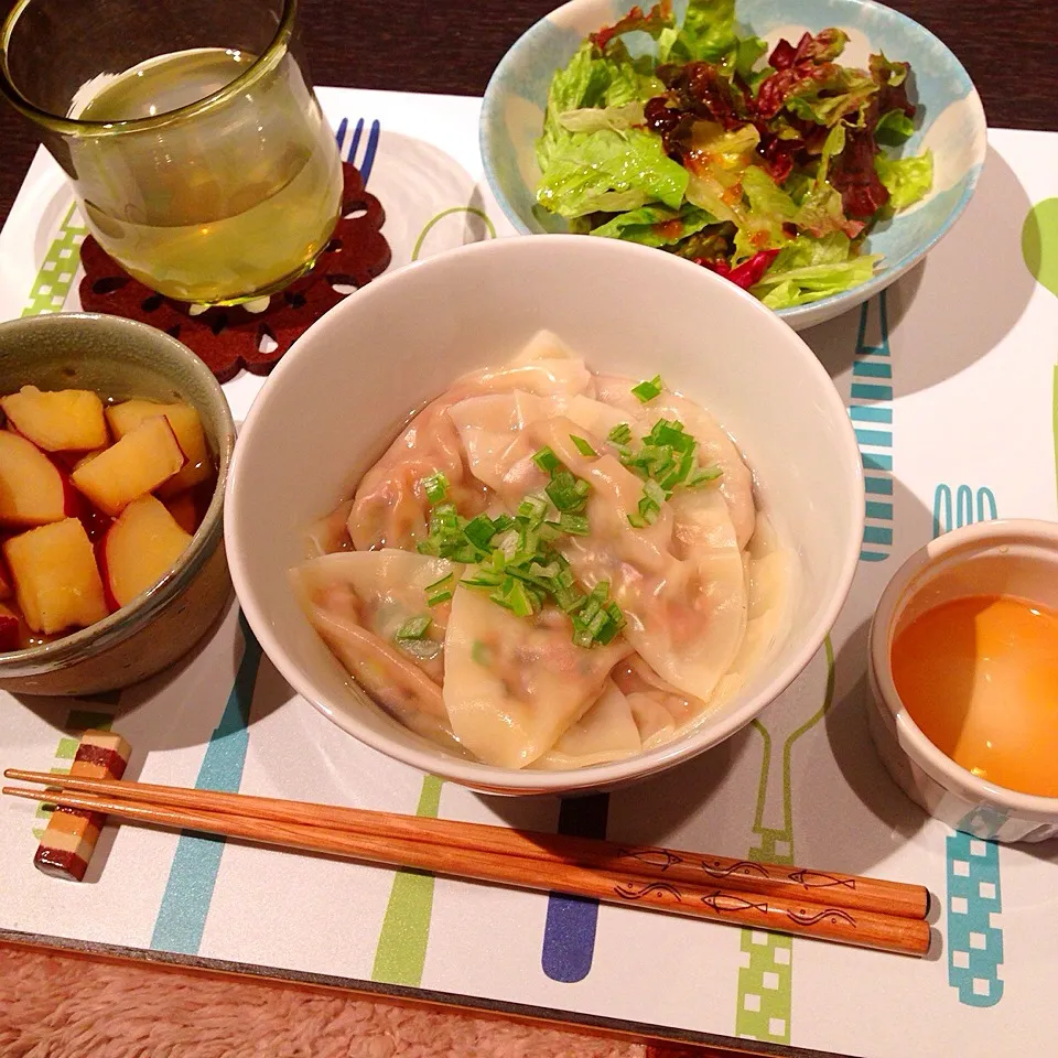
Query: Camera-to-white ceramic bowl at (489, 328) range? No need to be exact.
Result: 366 millimeters
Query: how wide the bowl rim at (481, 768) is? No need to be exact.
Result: 131 millimeters
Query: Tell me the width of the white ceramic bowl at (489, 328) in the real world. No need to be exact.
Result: 148 millimeters
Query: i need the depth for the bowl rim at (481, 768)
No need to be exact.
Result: 288 millimeters
